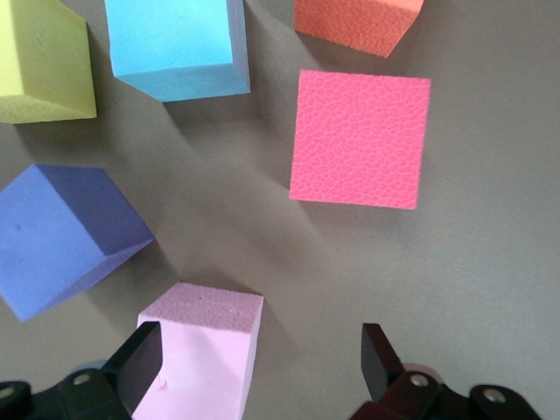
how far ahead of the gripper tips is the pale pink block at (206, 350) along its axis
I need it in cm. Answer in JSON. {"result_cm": 0.7}
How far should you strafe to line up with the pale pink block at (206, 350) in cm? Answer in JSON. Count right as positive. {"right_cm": -2.9}
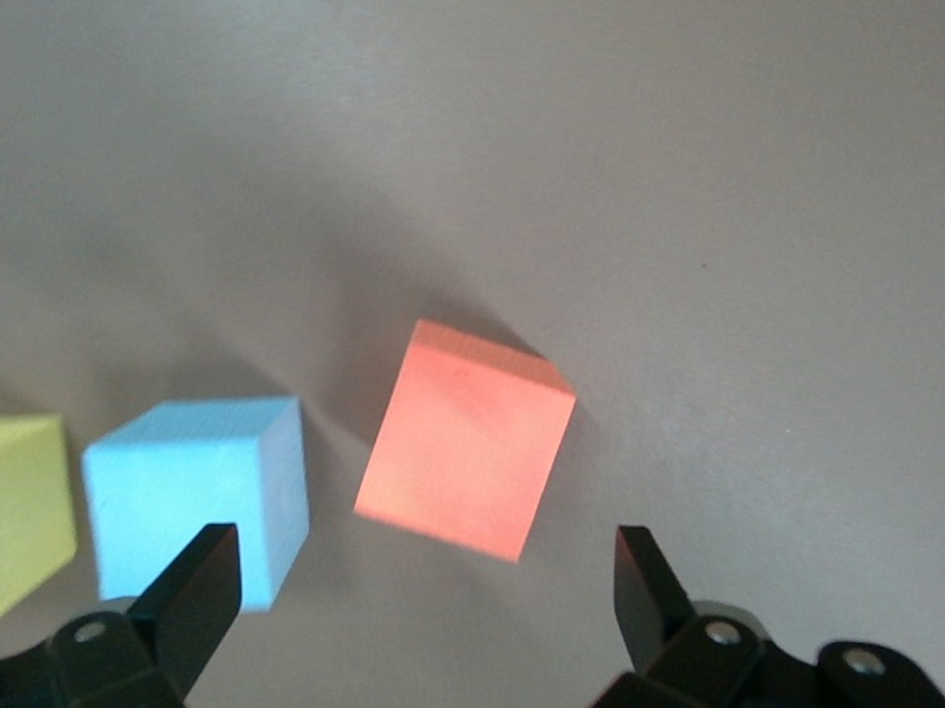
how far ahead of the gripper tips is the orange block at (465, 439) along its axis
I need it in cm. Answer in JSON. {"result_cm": 5.2}
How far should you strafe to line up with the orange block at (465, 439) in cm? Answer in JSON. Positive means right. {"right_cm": 1.0}
